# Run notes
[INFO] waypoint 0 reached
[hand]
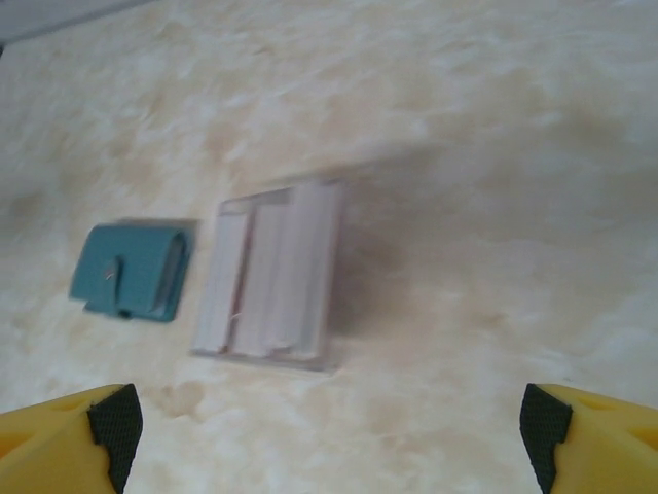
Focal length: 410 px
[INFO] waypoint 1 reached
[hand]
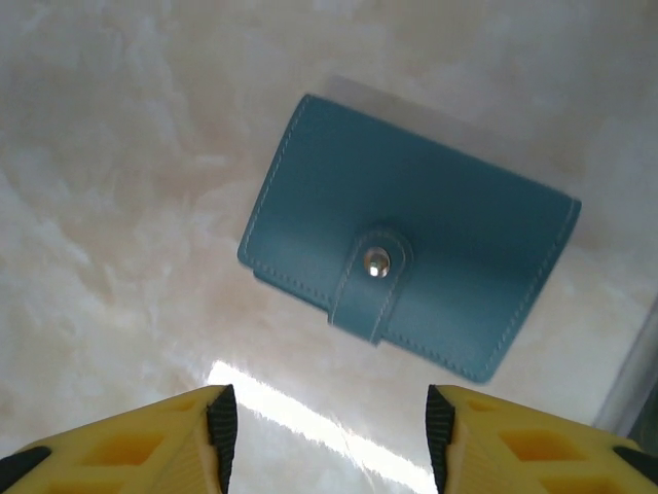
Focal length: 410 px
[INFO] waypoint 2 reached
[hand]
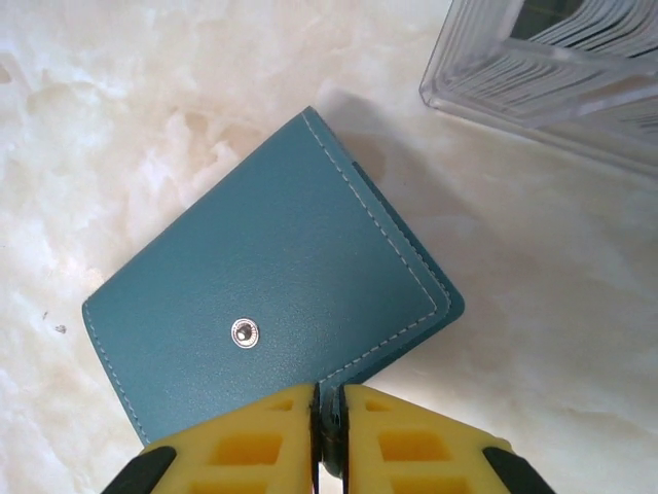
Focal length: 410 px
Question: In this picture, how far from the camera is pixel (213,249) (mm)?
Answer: 121 millimeters.

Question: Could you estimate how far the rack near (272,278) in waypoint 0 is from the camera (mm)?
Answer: 207 millimeters.

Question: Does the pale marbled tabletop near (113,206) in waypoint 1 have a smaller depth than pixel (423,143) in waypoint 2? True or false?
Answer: False.

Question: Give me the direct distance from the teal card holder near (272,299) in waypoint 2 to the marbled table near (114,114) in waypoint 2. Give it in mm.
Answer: 103 millimeters.

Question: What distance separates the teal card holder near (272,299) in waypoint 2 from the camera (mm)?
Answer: 115 millimeters.

